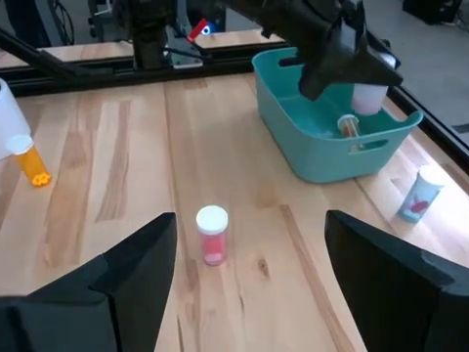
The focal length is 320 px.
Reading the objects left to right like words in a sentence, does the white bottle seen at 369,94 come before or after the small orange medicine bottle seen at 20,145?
after

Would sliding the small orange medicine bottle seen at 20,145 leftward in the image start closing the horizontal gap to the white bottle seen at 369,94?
no

